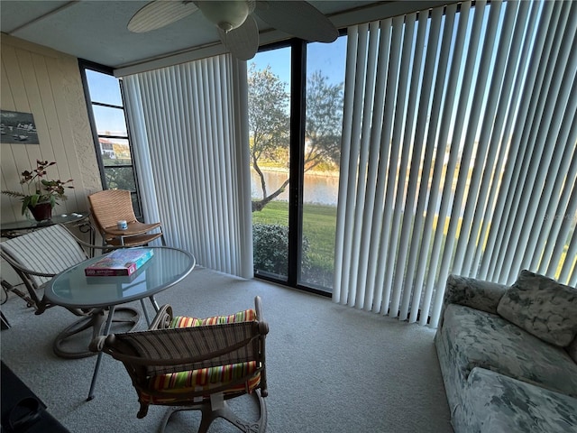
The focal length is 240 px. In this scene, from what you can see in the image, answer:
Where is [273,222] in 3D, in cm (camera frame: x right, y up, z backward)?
(-17, -7, -274)

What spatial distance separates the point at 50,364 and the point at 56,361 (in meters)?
0.03

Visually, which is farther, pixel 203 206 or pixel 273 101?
pixel 203 206

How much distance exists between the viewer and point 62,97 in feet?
8.96

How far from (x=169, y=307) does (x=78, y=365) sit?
977 mm

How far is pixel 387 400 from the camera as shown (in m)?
1.49

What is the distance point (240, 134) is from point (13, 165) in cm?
229

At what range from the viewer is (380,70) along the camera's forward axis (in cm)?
184

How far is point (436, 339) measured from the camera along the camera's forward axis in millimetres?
1880

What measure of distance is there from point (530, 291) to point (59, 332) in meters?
3.45

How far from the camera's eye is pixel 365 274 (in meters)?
2.29

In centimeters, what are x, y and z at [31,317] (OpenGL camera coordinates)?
(-230, -90, -218)

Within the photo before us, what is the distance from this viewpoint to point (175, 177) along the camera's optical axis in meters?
3.05

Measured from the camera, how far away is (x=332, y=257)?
8.15 ft

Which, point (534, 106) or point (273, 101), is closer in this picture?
point (534, 106)

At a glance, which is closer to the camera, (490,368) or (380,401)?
(490,368)

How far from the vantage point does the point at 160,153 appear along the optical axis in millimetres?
3064

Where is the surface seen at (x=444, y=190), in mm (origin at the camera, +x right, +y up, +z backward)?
(1175, 194, -1842)

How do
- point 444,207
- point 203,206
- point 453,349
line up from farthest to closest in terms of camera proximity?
point 203,206
point 444,207
point 453,349

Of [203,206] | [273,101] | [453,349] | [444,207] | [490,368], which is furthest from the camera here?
[203,206]

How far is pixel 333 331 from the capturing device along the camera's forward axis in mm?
2068

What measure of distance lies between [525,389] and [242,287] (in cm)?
228

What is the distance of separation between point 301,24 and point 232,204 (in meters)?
1.93
